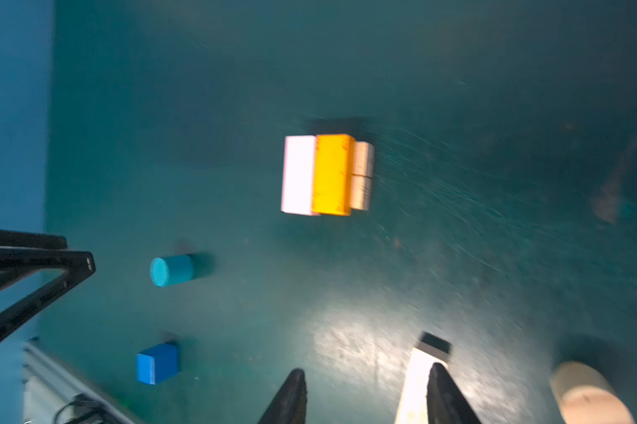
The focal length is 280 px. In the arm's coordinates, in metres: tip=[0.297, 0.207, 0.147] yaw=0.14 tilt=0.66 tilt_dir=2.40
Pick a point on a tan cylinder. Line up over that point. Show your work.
Tan cylinder: pixel (596, 415)
Going straight down, the gripper lands at: (434, 296)
Offset right in the picture ~ 0.089 m
Offset up in the picture ~ -0.045 m
Picture right, in the arm's axes = (cos(yaw), sin(yaw)) = (cos(0.14), sin(0.14)) = (0.990, 0.140)
Picture up, in the arm's axes = (-sin(yaw), cos(yaw)) = (-0.140, 0.990)
Move = offset right * picture right + offset up * picture up = 0.089 * (0.990, 0.140) + (-0.045) * (-0.140, 0.990) = (0.094, -0.032) m
Goal = tip + move = (0.297, 0.207) + (0.094, -0.032) = (0.391, 0.175) m
Distance to move = sqrt(0.094**2 + (-0.032)**2) = 0.099 m
Lined up to begin with (within 0.02 m)? 0.099 >= 0.02, so no
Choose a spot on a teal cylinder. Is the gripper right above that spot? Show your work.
Teal cylinder: pixel (172, 269)
Going straight down, the gripper lands at: (434, 296)
Offset right in the picture ~ -0.277 m
Offset up in the picture ~ 0.006 m
Picture right, in the arm's axes = (cos(yaw), sin(yaw)) = (cos(0.14), sin(0.14)) = (0.990, 0.140)
Picture up, in the arm's axes = (-sin(yaw), cos(yaw)) = (-0.140, 0.990)
Move = offset right * picture right + offset up * picture up = -0.277 * (0.990, 0.140) + 0.006 * (-0.140, 0.990) = (-0.275, -0.033) m
Goal = tip + move = (0.297, 0.207) + (-0.275, -0.033) = (0.022, 0.174) m
Distance to move = sqrt((-0.275)**2 + (-0.033)**2) = 0.277 m
Lined up (within 0.02 m)? 0.277 >= 0.02, so no
